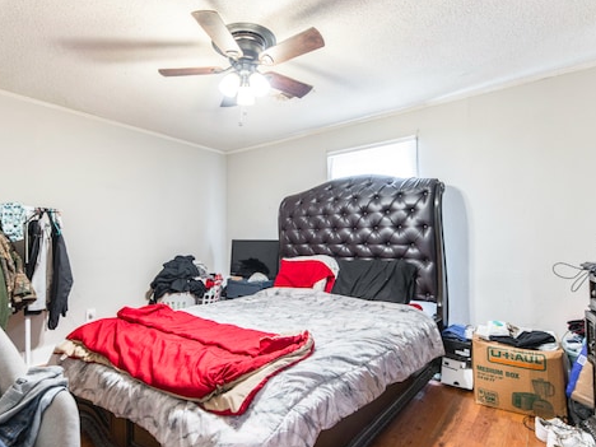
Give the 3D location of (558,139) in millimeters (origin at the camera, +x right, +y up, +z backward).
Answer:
(1797, 584, -2657)

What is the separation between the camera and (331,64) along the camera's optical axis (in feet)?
7.85

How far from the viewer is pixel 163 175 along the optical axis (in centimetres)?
386

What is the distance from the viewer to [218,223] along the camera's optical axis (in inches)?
179

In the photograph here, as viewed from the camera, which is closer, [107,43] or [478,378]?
[107,43]

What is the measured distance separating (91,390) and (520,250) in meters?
2.94

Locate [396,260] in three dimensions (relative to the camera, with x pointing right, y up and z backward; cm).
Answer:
(79, -31, -296)

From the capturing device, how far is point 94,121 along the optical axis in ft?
10.5

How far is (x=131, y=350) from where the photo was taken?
1.47m

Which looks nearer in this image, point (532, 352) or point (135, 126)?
point (532, 352)

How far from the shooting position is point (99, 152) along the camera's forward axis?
325 cm

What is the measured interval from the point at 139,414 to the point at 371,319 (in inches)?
56.4

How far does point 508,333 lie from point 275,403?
6.75 ft

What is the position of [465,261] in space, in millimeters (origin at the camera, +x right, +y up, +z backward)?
(1337, -317, -2969)

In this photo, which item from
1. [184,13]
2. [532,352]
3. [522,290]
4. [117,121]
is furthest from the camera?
[117,121]

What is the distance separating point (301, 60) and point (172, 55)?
0.84 metres

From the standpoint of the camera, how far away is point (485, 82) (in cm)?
281

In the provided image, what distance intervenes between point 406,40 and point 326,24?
52cm

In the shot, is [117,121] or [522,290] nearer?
[522,290]

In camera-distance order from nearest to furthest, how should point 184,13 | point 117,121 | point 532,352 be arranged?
point 184,13
point 532,352
point 117,121

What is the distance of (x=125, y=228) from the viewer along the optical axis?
3.45m

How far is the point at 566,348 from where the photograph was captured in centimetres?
237

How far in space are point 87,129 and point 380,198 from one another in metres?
2.86
